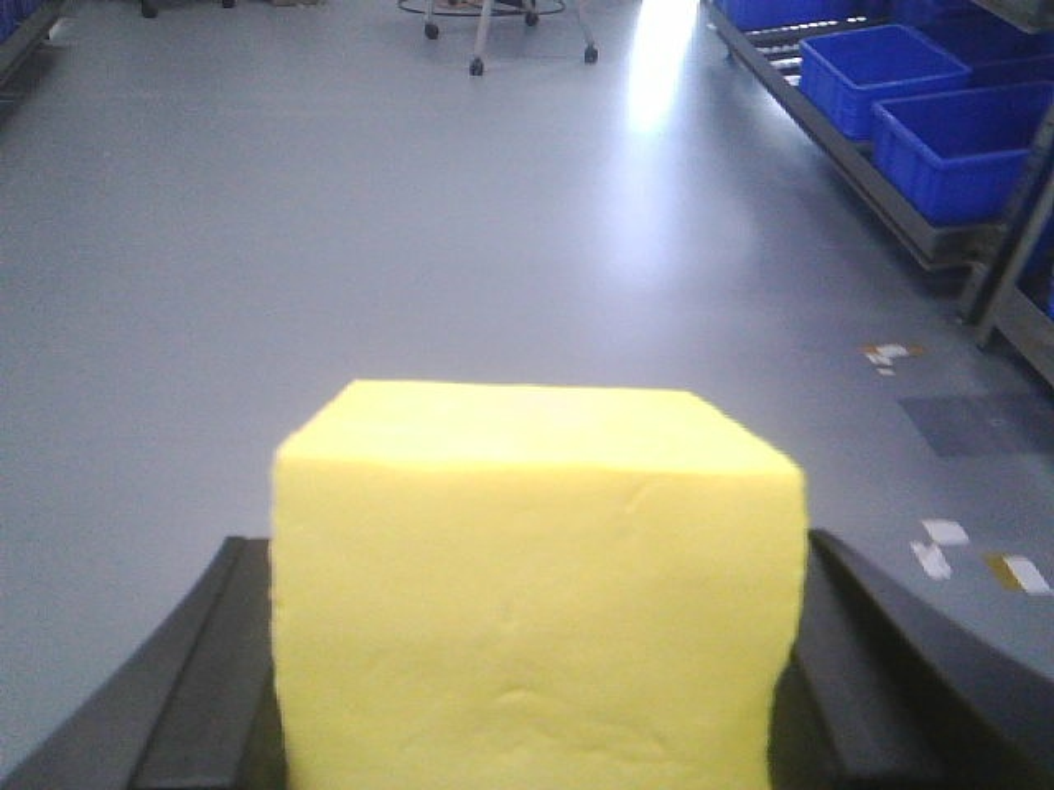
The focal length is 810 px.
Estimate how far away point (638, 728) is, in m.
0.09
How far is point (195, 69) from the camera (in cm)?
296.4
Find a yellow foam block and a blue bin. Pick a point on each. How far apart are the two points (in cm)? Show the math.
Yellow foam block: pixel (536, 591), depth ~ 8.6 cm
Blue bin: pixel (886, 58), depth ~ 241.2 cm
Difference in the image plane ~ 140.5 cm
Depth difference = 241.2 - 8.6 = 232.6 cm
Total distance = sqrt(difference in the image plane**2 + depth difference**2) = sqrt(140.5**2 + 232.6**2) = 271.7 cm
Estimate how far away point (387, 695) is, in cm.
8.8
